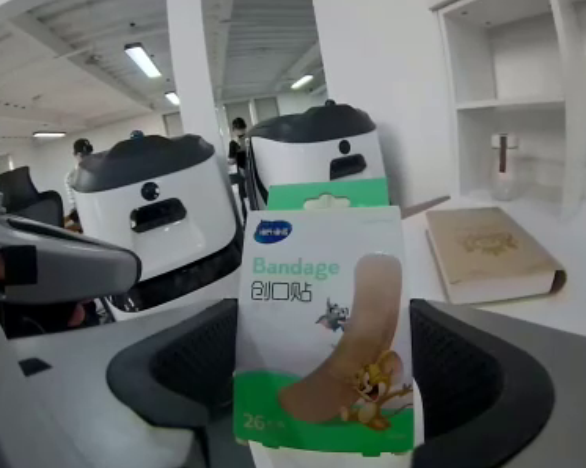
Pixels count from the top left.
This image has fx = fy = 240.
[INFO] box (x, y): x=322, y=321
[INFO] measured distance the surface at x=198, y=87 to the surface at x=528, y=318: 158.4 centimetres
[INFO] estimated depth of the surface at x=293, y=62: 340.1 centimetres
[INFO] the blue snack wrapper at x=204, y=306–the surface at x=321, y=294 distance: not found
